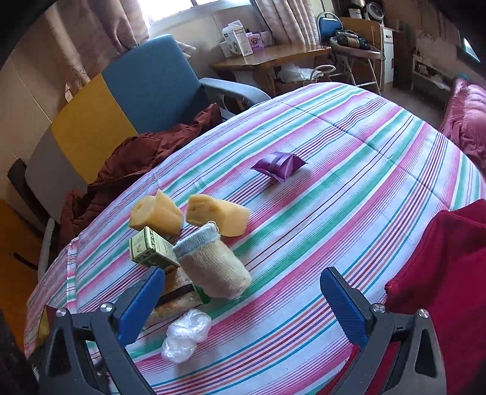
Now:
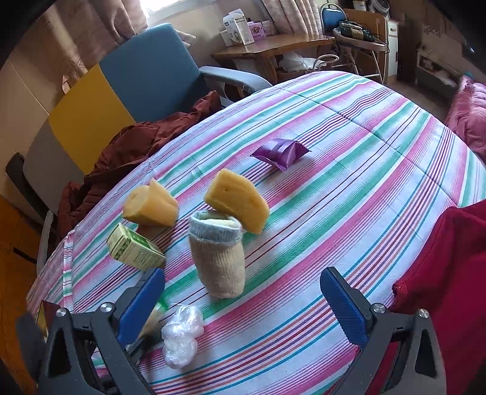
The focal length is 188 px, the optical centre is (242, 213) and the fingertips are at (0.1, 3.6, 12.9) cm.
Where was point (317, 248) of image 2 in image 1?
[313, 253]
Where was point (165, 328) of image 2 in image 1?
[169, 328]
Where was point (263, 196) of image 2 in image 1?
[261, 207]
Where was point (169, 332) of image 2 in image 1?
[174, 332]
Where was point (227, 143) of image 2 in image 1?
[229, 156]
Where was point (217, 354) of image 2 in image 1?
[221, 354]
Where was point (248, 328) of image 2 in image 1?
[250, 328]
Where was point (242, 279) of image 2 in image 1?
[245, 282]
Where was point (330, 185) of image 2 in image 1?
[326, 194]
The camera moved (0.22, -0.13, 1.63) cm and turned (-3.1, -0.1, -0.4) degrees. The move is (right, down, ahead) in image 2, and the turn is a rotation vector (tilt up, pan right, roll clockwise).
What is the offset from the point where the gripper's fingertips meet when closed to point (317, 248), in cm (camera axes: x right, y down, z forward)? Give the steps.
Same point in image 1: (313, 253)
Lens distortion: small
Corrected for the turn = (313, 253) rotated by (3.1, 0.1, 0.4) degrees = (312, 243)
Disparity in x = 312 - 317 = -5 px, too small to triangulate
Estimated depth ≈ 17.5 cm
Right of the camera ≈ 7.6 cm
Down from the camera ≈ 3.5 cm
Offset = (right, down, depth) - fingertips = (7.6, 3.5, 17.5) - (0.1, 3.6, 12.9) = (7.5, -0.1, 4.6) cm
Between the fingers? no
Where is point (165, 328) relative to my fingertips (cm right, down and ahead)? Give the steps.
Same point in image 1: (169, 328)
Lens distortion: significant, but it mostly cancels in the depth
Corrected for the turn = (169, 328) rotated by (3.1, 0.1, 0.4) degrees = (171, 314)
Disparity in y = 314 - 328 = -14 px
Pixels from centre = 314 - 213 = 101 px
Depth = (focal length * move down - pixels from centre * move ahead) / disparity = (188 * (-0.13) - 101 * 1.63) / (-14) = (-24.44 - 164.63) / (-14) = -189.07 / (-14) = 13.5 cm
Right of the camera ≈ -6.8 cm
Down from the camera ≈ 10.3 cm
Offset = (right, down, depth) - fingertips = (-6.8, 10.3, 13.5) - (0.1, 3.6, 12.9) = (-6.9, 6.7, 0.6) cm
Between the fingers? no
